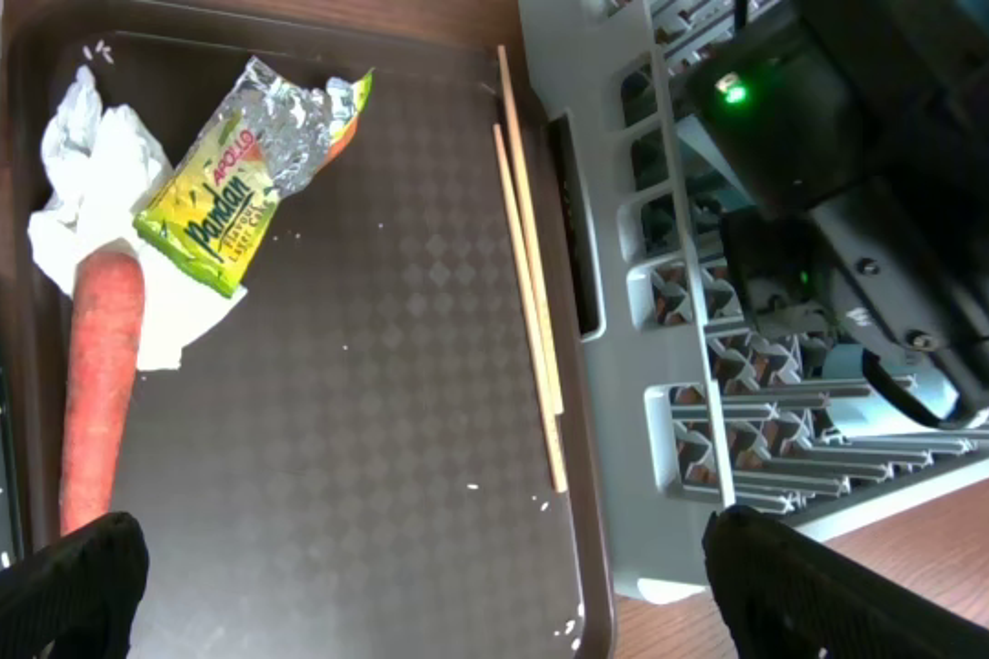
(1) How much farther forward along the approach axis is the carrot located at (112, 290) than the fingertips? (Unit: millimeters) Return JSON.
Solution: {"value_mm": 164}
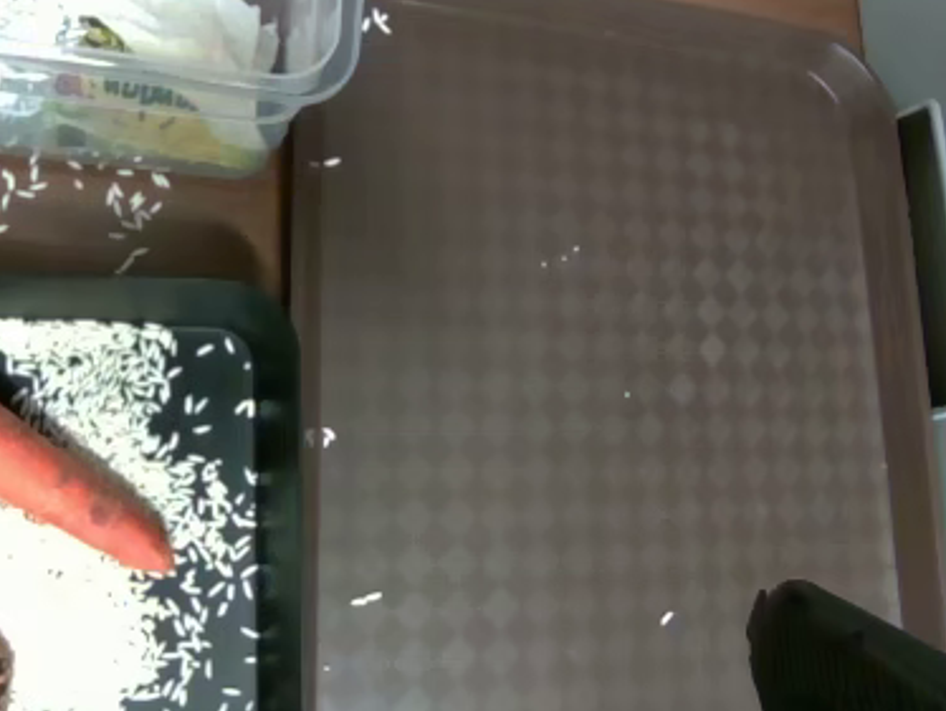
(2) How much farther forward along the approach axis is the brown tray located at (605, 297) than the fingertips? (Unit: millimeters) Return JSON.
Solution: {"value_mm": 257}
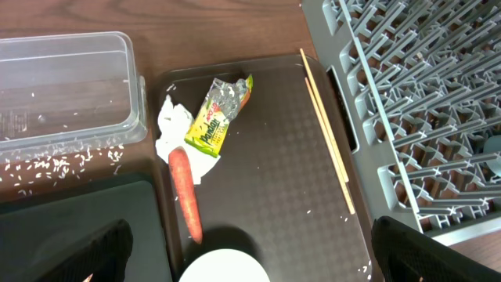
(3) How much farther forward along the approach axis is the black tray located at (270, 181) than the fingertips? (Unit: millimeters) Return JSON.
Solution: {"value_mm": 257}
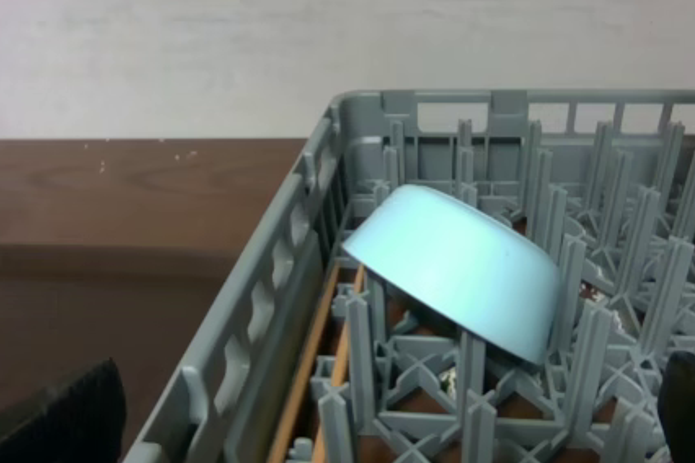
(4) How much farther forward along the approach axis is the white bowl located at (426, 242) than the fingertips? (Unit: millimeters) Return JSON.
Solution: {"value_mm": 136}
